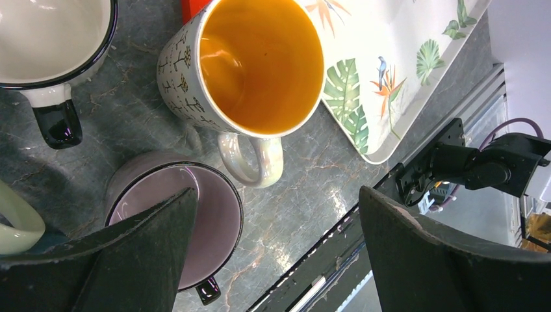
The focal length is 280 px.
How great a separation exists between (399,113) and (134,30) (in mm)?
357

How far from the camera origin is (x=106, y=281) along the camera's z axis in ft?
0.234

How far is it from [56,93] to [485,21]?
67.7 centimetres

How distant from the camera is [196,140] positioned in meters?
0.265

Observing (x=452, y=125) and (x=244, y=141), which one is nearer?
(x=244, y=141)

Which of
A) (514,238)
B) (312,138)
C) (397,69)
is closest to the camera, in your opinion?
(312,138)

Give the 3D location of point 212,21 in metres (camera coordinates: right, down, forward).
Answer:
(-0.046, -0.093, 0.192)

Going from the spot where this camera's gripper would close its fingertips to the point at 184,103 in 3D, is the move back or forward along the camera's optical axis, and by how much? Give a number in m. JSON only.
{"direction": "forward", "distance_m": 0.035}

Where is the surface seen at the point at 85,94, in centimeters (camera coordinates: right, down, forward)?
(-14.9, -4.8, 21.3)

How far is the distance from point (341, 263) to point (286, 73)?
0.992 ft

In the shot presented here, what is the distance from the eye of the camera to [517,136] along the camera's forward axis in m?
0.396

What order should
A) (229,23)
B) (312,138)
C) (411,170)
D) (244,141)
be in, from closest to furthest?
(229,23) → (244,141) → (312,138) → (411,170)

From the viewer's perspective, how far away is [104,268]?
70 millimetres

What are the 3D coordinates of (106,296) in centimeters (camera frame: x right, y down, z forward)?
(-4.5, 3.6, 7.1)

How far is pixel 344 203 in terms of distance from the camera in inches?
15.35

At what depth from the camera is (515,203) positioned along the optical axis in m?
0.760

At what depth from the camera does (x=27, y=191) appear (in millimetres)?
203

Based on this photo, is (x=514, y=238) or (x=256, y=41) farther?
(x=514, y=238)

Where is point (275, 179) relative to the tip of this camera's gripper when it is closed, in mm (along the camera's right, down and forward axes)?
(-1, -3, 46)

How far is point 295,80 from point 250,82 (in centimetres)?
6.8

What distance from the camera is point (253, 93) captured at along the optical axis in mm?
247

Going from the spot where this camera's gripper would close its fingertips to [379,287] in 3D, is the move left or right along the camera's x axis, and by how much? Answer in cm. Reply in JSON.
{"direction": "right", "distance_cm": 4.4}

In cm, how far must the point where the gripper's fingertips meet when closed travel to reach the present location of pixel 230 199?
6.8

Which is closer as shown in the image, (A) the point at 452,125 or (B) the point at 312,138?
(B) the point at 312,138

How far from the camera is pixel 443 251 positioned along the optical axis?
0.072 meters

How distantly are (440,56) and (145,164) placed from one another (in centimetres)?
47.5

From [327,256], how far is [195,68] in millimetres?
322
